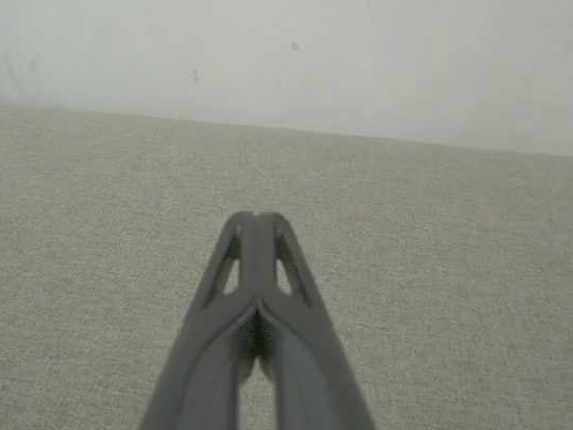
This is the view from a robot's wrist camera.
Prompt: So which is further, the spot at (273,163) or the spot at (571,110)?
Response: the spot at (571,110)

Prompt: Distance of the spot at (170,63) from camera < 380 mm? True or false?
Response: false

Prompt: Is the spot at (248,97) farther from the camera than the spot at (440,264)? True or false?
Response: true

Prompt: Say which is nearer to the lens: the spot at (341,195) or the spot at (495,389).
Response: the spot at (495,389)

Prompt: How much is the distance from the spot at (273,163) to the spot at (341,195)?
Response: about 70 mm

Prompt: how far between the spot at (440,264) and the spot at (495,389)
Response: about 90 mm

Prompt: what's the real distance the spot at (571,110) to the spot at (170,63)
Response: about 483 mm

